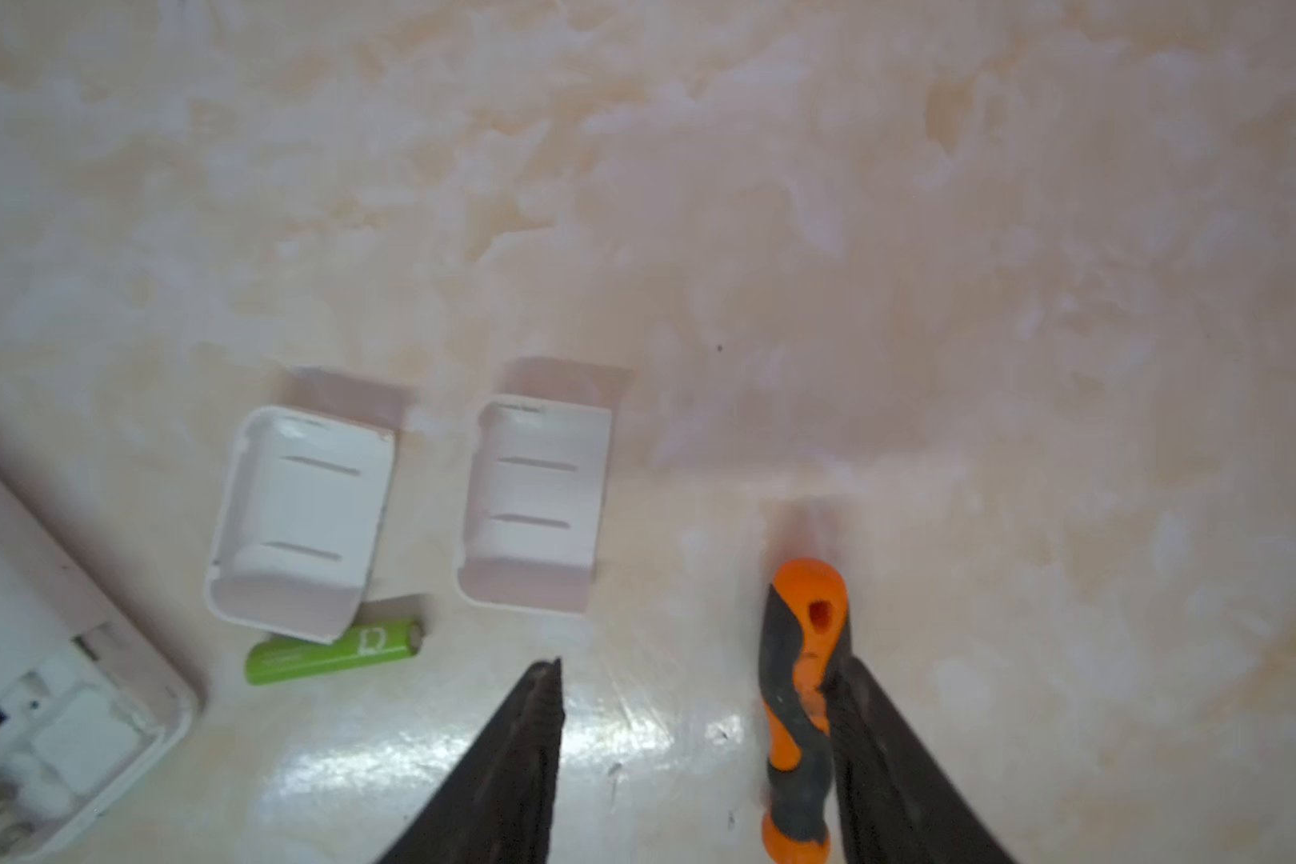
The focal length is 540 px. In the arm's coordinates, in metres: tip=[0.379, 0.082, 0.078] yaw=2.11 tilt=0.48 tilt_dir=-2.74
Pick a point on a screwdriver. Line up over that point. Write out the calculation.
Screwdriver: at (799, 702)
Where the gripper would land: (668, 566)
Offset right in the image ≈ 0.034 m
Offset up in the image ≈ -0.027 m
Image right, in the arm's axes = (cos(yaw), sin(yaw)) = (cos(2.11), sin(2.11)) = (-0.513, 0.858)
Image up, in the arm's axes = (-sin(yaw), cos(yaw)) = (-0.858, -0.513)
Move = offset right × image right + offset up × image up = 0.034 × (-0.513, 0.858) + (-0.027) × (-0.858, -0.513) = (0.006, 0.043) m
Goal = tip + move = (0.379, 0.082) + (0.006, 0.043) = (0.385, 0.125) m
Distance to move = √(0.006² + 0.043²) = 0.043 m
Lined up already (within 0.02 m)? 0.043 ≥ 0.02, so no
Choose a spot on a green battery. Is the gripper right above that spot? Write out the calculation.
Green battery: at (333, 650)
Where the gripper would land: (668, 566)
Offset right in the image ≈ -0.091 m
Offset up in the image ≈ -0.016 m
Image right, in the arm's axes = (cos(yaw), sin(yaw)) = (cos(2.11), sin(2.11)) = (-0.513, 0.858)
Image up, in the arm's axes = (-sin(yaw), cos(yaw)) = (-0.858, -0.513)
Move = offset right × image right + offset up × image up = -0.091 × (-0.513, 0.858) + (-0.016) × (-0.858, -0.513) = (0.060, -0.070) m
Goal = tip + move = (0.379, 0.082) + (0.060, -0.070) = (0.439, 0.012) m
Distance to move = √(0.060² + (-0.070)²) = 0.092 m
Lined up (within 0.02 m)? 0.092 ≥ 0.02, so no
